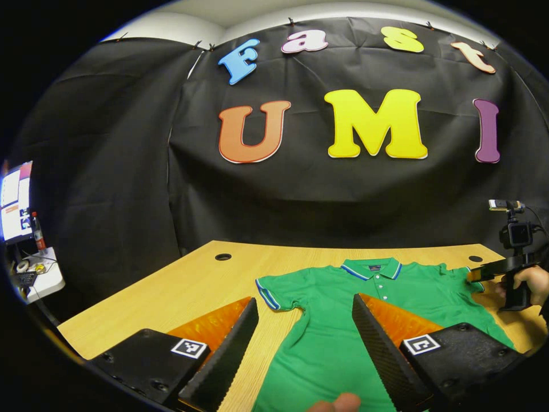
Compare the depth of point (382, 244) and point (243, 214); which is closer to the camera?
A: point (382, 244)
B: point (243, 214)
A
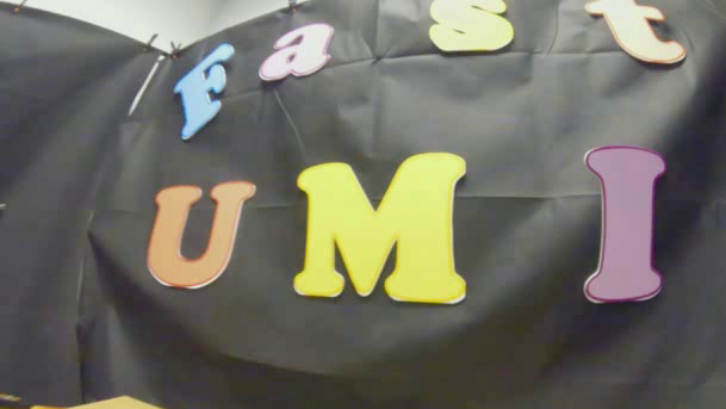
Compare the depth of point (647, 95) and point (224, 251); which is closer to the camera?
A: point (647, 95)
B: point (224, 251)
A
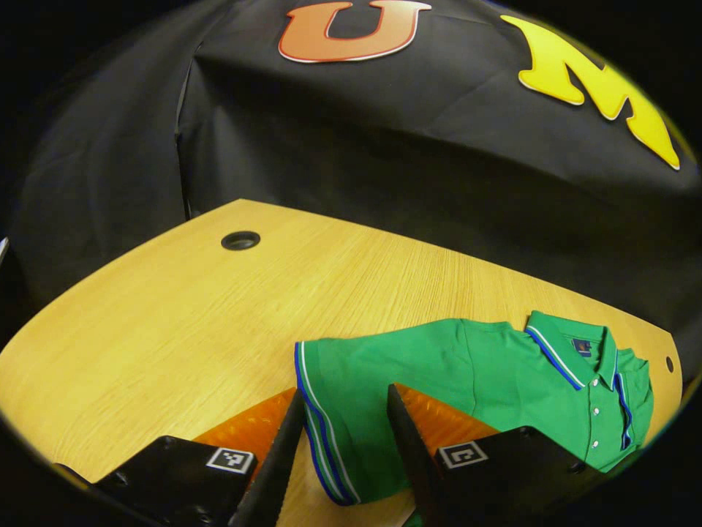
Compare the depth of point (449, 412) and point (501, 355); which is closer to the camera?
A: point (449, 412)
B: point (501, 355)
A
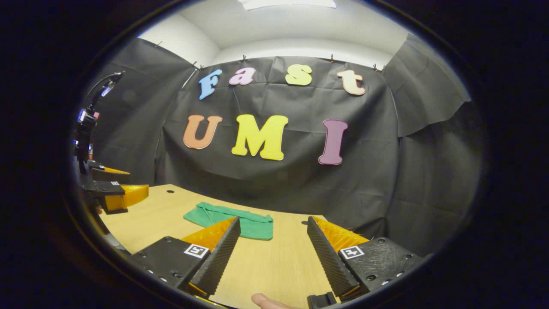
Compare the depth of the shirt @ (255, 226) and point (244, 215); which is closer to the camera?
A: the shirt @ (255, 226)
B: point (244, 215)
A
